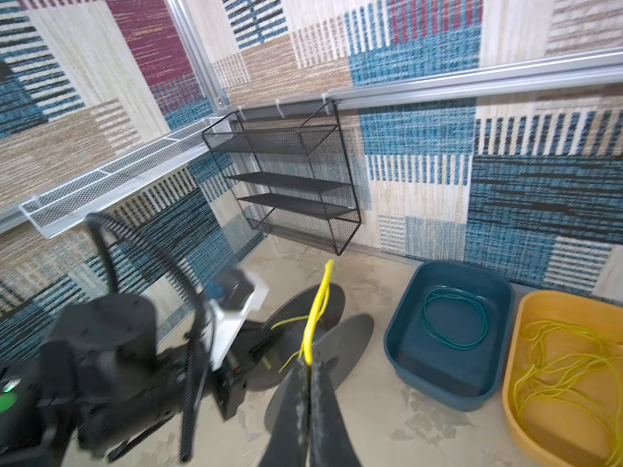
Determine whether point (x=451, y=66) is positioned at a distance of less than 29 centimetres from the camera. No.
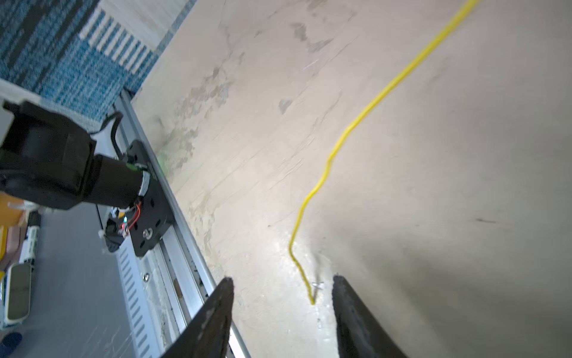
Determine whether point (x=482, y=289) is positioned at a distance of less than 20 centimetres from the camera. Yes.
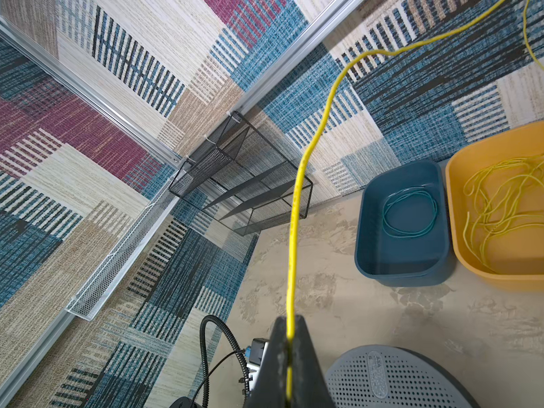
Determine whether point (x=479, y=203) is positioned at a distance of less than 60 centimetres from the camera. Yes.
